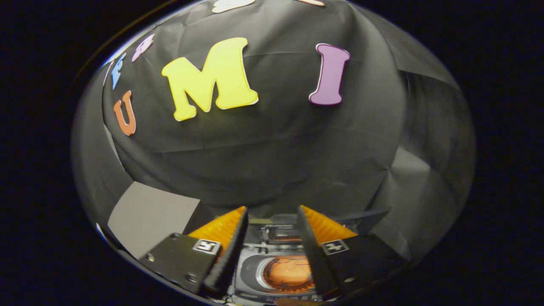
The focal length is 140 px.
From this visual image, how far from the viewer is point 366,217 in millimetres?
188

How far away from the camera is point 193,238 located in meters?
0.064

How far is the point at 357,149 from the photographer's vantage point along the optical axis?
0.552 m

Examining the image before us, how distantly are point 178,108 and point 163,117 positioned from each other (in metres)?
0.112

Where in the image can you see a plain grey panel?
[148,216]

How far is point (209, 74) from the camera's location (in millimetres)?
332

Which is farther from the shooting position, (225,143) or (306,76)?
(225,143)

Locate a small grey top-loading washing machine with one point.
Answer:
[251, 271]

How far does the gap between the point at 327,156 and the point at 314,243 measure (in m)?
0.605

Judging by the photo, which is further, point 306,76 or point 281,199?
point 281,199

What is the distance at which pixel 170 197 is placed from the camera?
24.2 cm

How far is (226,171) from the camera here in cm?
64.8

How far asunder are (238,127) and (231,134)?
43 millimetres

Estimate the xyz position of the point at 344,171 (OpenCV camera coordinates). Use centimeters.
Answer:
(35.5, 9.9, 64.3)

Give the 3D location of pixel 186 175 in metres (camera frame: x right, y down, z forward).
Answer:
(-0.510, 0.135, 0.656)

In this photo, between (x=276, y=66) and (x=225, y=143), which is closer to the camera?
(x=276, y=66)

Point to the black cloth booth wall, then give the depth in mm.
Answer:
[272,153], 599 mm

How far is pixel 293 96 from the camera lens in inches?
17.03

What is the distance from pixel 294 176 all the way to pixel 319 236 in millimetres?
641

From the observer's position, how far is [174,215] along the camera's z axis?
19.9cm
